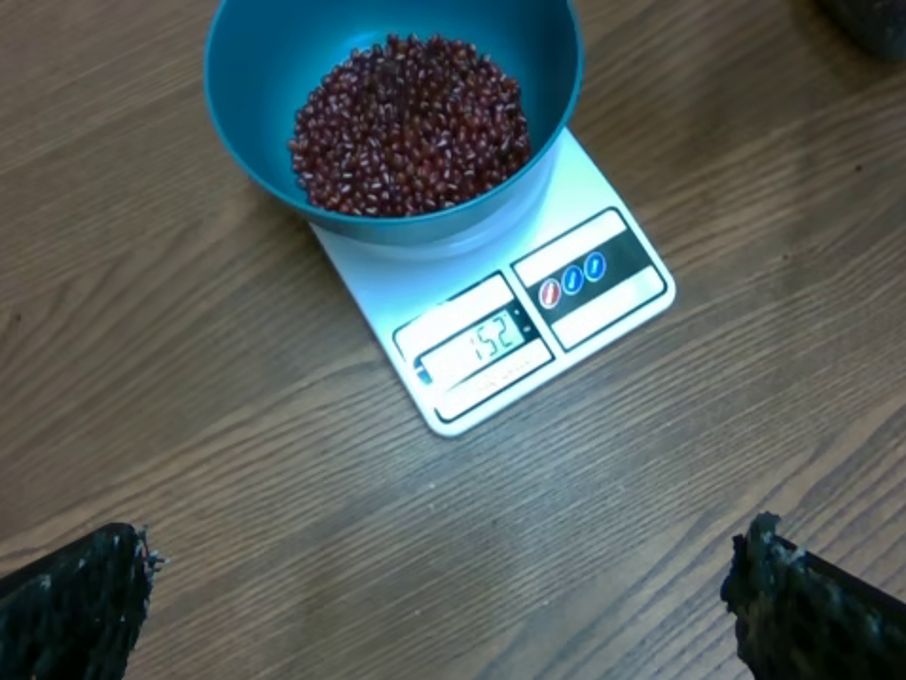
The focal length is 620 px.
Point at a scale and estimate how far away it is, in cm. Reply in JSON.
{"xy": [599, 285], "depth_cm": 32.8}
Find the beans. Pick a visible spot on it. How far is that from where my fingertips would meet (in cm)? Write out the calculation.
Where the fingertips would meet: pixel (441, 560), depth ≈ 9.5 cm
Beans: pixel (406, 124), depth ≈ 31.7 cm
Forward = object depth - fingertip depth = 31.7 - 9.5 = 22.2 cm
Right of the fingertips ≈ -2.0 cm
Down from the fingertips ≈ -14.7 cm
Total distance = √(forward² + right² + down²) = √(22.2² + (-2.0)² + (-14.7)²) = 26.7 cm
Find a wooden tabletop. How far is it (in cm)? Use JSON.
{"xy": [65, 379], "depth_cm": 34.2}
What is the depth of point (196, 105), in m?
0.388
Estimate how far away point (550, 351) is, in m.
0.322
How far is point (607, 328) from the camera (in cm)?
32.5
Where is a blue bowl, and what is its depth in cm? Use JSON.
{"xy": [249, 114], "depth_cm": 29.3}
